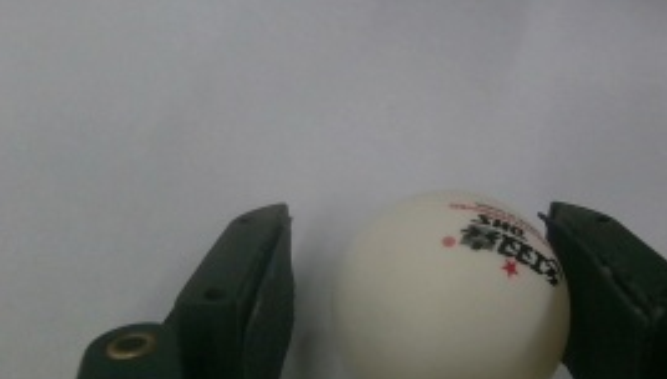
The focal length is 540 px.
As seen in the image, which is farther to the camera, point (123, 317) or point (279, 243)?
point (123, 317)

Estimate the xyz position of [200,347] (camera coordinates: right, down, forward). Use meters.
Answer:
(-0.016, 0.020, 0.067)

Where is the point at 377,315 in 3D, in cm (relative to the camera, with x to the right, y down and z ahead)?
(0.6, 1.7, 7.4)

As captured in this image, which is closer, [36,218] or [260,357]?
[260,357]

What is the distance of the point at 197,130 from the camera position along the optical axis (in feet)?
0.457

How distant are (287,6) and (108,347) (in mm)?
127

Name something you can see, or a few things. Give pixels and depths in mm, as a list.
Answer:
- white table sheet (85, 88): 145 mm
- printed ball (449, 310): 70 mm

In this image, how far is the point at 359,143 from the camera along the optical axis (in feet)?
0.459

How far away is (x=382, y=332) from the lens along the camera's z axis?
7.3 centimetres

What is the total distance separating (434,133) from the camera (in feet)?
0.471

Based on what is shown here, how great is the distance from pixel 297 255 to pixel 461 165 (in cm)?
4.9

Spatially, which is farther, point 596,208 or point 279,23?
point 279,23

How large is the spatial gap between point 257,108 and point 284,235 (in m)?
0.061

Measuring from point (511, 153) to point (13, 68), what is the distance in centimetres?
13.3

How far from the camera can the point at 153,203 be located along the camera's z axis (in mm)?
127

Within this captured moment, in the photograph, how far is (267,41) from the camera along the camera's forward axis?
6.25 inches

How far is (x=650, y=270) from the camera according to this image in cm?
6.9

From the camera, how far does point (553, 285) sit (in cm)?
7.5
